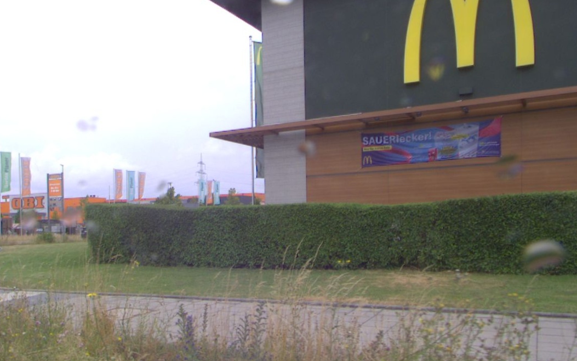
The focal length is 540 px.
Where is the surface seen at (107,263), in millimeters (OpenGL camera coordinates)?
(-5213, -2274, -14878)

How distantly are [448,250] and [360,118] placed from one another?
22.7 ft

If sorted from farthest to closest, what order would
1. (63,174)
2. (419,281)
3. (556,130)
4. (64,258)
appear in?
(63,174) → (64,258) → (556,130) → (419,281)

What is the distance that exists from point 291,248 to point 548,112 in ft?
27.5

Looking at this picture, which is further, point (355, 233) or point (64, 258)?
point (64, 258)

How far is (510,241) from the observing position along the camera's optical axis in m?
10.1

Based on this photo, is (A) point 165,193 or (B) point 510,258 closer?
(B) point 510,258

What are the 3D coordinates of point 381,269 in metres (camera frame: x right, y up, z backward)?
(1.86, -1.76, -11.17)

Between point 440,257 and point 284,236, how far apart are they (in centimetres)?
327

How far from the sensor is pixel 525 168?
15775 millimetres

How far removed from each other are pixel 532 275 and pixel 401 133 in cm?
787

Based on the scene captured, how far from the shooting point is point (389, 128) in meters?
17.4

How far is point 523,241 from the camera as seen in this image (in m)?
10.0

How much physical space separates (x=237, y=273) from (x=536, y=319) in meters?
6.56

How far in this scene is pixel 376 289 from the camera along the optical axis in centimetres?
870

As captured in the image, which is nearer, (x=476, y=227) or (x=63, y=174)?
(x=476, y=227)

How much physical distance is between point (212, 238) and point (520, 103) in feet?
29.8

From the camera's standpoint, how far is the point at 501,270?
401 inches

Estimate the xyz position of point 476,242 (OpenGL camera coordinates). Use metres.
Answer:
(3.42, -1.13, -10.39)

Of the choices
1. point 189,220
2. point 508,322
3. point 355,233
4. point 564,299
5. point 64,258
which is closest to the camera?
point 508,322

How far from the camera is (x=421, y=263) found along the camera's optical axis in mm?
10859

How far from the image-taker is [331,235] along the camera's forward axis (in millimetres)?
11527

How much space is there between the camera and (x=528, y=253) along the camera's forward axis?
1000 cm
